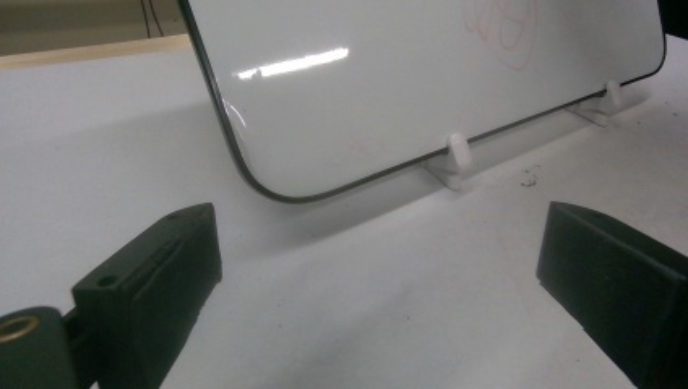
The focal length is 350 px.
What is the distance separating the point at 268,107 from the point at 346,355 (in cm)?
11.5

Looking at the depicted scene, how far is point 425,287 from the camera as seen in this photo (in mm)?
171

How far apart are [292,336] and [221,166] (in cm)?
12.3

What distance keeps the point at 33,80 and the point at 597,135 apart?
1.503ft

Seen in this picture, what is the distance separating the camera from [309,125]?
0.565 feet

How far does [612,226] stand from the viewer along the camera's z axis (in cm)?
7.6

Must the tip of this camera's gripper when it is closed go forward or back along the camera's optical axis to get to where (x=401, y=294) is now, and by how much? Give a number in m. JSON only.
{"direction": "forward", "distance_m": 0.055}

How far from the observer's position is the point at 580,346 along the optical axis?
0.504 ft

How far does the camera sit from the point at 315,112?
6.83 inches

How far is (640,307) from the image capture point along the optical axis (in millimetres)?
65

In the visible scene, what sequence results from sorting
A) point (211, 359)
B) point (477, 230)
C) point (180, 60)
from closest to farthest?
point (211, 359), point (477, 230), point (180, 60)

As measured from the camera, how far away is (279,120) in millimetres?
166

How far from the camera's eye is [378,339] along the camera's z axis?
152 millimetres

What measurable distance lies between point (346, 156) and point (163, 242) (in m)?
0.120

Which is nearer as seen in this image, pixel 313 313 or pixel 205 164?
pixel 313 313

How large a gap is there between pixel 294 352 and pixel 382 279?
54 millimetres

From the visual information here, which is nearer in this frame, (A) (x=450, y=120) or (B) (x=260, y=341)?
(B) (x=260, y=341)

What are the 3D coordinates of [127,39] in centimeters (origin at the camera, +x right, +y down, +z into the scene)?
(-69.6, -49.9, 112.6)

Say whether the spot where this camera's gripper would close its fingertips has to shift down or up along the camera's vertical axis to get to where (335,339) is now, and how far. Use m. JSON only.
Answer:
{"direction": "down", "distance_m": 0.056}

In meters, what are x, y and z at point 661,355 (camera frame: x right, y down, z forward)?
(0.057, 0.029, 0.062)

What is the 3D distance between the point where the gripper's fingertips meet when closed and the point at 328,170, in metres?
0.069

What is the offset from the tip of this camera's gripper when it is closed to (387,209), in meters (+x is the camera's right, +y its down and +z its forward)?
(0.015, 0.003, 0.094)

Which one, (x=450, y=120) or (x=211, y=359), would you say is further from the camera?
(x=450, y=120)

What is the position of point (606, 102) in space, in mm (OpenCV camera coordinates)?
(210, -72, 277)

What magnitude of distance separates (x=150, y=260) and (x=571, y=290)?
9.2 cm

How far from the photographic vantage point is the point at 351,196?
0.699ft

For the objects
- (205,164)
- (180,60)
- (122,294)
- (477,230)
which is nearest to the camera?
(122,294)
